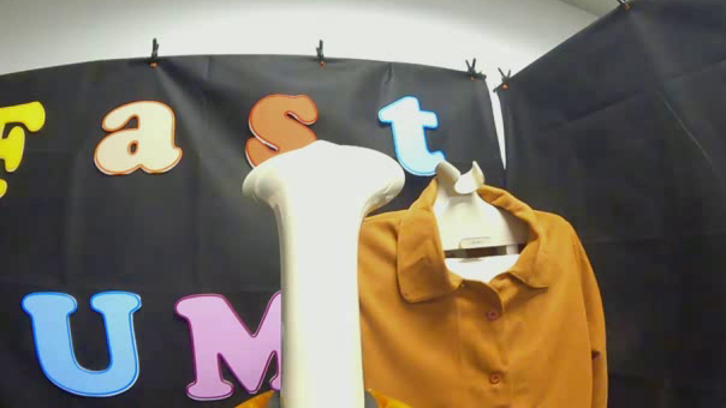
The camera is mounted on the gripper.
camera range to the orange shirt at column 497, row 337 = 46.3 cm
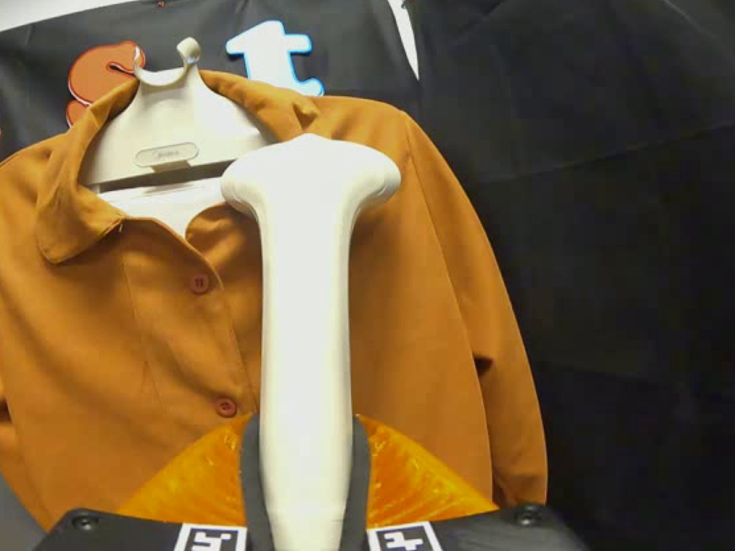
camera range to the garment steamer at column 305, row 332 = 13.4 cm
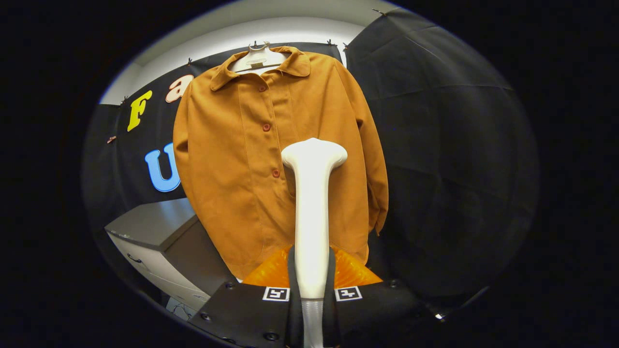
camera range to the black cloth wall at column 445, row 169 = 40.7 cm
